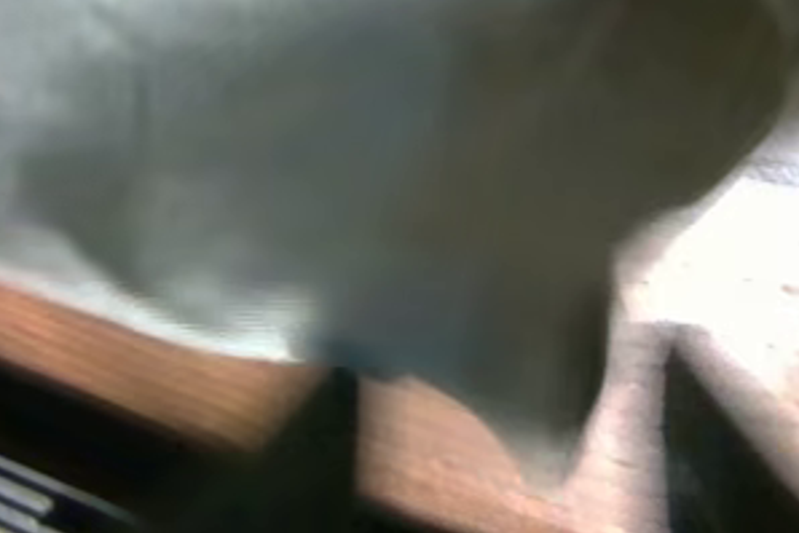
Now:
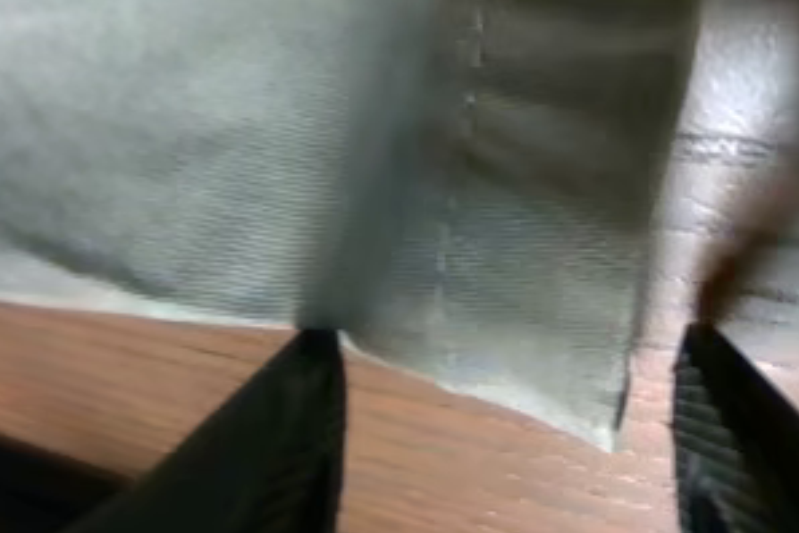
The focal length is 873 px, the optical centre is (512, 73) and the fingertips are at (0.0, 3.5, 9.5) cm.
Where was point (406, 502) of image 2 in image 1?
[441, 464]
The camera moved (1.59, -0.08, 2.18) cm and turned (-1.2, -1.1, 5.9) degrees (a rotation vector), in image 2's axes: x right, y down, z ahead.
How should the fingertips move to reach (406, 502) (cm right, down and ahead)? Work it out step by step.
In image 1: (441, 464)
Lens distortion: small
Without the rotation = (441, 464) rotated by (1.2, 1.1, -5.9) degrees = (498, 446)
Parallax in x = 498 - 406 = 92 px
Pixels from centre = 498 - 512 = -14 px
Depth = (focal length * move right - pixels from centre * move ahead) / parallax = (873 * 1.59 - (-14) * 2.18) / 92 = (1388.07 - (-30.52)) / 92 = 1418.59 / 92 = 15.4 cm
Right of the camera = (x - centre x) * depth / focal length = (406 - 512) * 15.4 / 873 = -1.9 cm
Down from the camera = (y - centre y) * depth / focal length = (502 - 73) * 15.4 / 873 = 7.6 cm
Offset = (right, down, depth) - fingertips = (-1.9, 7.6, 15.4) - (0.0, 3.5, 9.5) = (-1.9, 4.1, 5.9) cm
Between the fingers? no
